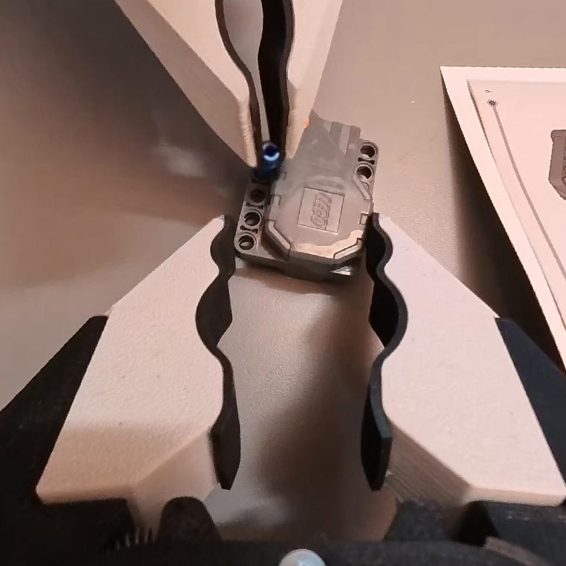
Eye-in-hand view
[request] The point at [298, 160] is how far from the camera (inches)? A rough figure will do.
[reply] I'd say 5 in.
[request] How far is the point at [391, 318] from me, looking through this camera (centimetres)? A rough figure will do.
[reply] It's about 10 cm away.
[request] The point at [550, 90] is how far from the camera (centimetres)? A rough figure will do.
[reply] 17 cm or so.
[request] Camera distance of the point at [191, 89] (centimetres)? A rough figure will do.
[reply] Estimated at 11 cm.
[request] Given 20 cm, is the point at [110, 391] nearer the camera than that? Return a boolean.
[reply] true
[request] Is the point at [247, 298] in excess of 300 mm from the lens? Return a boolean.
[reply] false
